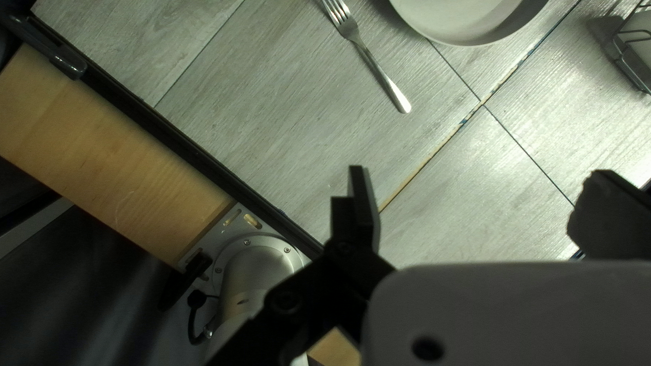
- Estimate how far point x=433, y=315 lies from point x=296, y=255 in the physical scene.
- 43.8 cm
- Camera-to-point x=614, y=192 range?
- 12.9 cm
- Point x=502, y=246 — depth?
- 56.7 cm
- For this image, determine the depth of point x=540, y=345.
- 6.4 cm
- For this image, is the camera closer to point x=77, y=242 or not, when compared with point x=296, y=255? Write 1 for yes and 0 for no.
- 0
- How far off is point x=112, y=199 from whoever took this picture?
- 46.3 cm
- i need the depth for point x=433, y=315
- 7.1 cm
